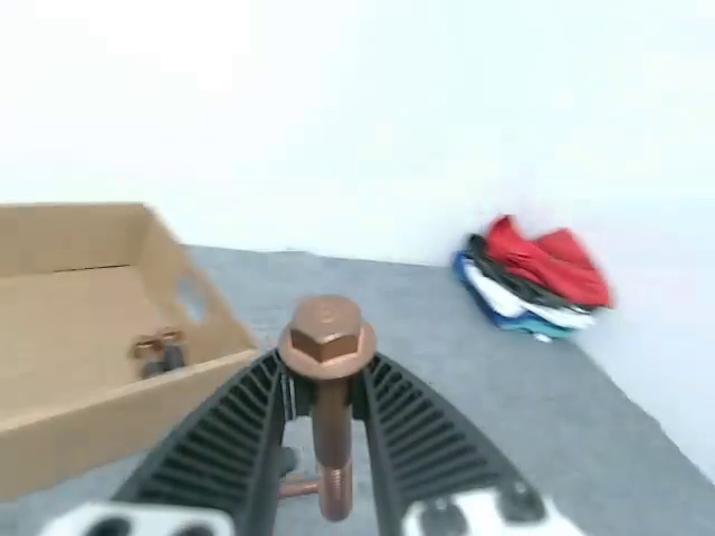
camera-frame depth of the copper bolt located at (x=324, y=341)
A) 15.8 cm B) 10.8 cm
B) 10.8 cm
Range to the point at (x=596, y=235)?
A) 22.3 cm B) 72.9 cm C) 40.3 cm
B) 72.9 cm
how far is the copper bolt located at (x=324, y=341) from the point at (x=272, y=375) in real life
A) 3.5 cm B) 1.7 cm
B) 1.7 cm
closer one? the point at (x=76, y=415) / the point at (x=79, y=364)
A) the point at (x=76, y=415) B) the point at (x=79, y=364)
A) the point at (x=76, y=415)
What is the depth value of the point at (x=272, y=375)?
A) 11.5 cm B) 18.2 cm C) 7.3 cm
A) 11.5 cm
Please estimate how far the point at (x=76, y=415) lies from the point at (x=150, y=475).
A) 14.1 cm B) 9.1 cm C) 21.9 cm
C) 21.9 cm
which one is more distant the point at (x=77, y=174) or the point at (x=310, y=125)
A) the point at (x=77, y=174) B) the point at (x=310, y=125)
B) the point at (x=310, y=125)
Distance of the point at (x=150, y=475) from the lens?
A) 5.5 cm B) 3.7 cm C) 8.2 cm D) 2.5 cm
C) 8.2 cm
